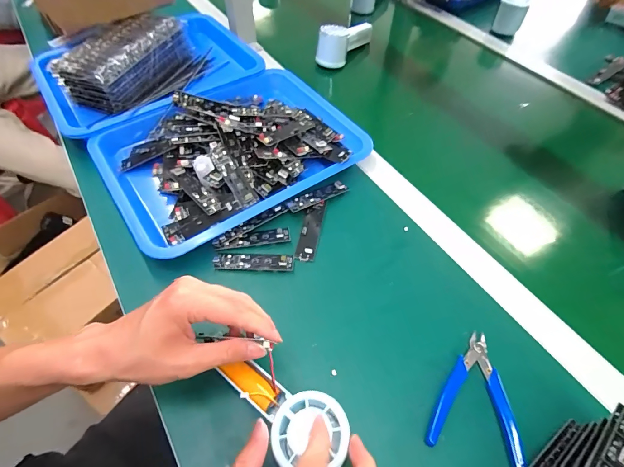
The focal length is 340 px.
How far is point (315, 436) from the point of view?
22.6 centimetres

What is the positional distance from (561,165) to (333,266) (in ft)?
3.251

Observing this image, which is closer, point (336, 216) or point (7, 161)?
point (336, 216)

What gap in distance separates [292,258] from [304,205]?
7.5 cm

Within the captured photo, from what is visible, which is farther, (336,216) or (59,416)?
(59,416)

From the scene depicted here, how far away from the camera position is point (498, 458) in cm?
28.9

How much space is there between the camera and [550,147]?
1.005 m

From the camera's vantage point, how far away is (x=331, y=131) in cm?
49.5

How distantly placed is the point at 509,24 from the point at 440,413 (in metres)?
0.793

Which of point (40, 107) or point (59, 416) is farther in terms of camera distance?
point (40, 107)

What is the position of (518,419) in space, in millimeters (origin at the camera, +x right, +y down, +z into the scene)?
(187, 169, 310)

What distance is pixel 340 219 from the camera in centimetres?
44.0

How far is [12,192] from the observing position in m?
1.431

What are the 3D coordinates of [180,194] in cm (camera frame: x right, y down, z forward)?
(-16.6, -5.0, 42.8)

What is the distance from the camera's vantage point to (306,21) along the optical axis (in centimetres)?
135.3

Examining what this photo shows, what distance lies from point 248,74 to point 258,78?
0.018 meters

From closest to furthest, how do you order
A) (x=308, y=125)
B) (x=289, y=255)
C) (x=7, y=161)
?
(x=289, y=255)
(x=308, y=125)
(x=7, y=161)

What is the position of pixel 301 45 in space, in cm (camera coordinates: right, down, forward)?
(-4.4, -80.9, 146.0)

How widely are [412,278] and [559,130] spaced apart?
88.1cm

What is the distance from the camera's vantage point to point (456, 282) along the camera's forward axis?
38.9 cm

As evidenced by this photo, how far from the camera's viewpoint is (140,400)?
540 mm

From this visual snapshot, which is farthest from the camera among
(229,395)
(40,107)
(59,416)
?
(40,107)

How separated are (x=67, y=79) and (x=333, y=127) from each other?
40.2cm
